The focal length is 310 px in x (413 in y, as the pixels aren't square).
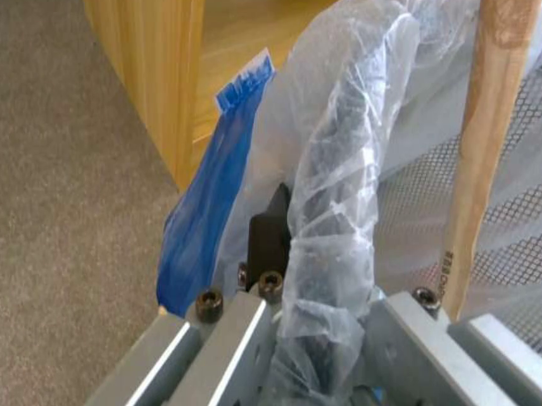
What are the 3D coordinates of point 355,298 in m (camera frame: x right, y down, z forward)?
(0.026, 0.022, 0.094)

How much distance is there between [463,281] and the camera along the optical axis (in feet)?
0.525

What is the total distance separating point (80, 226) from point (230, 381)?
48.9cm

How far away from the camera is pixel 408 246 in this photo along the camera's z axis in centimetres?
22.1

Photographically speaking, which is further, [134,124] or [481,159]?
[134,124]

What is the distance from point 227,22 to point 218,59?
91 millimetres

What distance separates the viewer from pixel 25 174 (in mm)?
479

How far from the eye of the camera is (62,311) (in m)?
0.413

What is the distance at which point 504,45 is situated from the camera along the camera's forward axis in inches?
4.32

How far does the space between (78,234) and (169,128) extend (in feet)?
0.601

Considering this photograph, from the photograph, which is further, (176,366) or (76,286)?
(76,286)

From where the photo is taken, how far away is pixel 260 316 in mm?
85

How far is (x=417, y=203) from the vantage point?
212 millimetres

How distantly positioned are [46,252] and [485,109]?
52.3cm

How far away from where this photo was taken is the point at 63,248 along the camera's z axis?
1.468 feet

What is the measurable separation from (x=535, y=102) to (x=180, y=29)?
34.0 cm

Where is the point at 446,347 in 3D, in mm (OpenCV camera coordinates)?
(42, 26, 74)

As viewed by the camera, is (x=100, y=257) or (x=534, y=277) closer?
(x=534, y=277)

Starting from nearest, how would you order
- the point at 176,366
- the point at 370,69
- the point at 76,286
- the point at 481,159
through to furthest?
the point at 176,366, the point at 370,69, the point at 481,159, the point at 76,286

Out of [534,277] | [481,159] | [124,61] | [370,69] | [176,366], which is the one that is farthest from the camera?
[124,61]

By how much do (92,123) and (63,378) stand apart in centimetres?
32.9

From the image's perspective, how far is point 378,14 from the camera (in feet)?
0.349

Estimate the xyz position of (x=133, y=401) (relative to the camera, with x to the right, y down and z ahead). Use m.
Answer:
(-0.030, 0.032, 0.066)
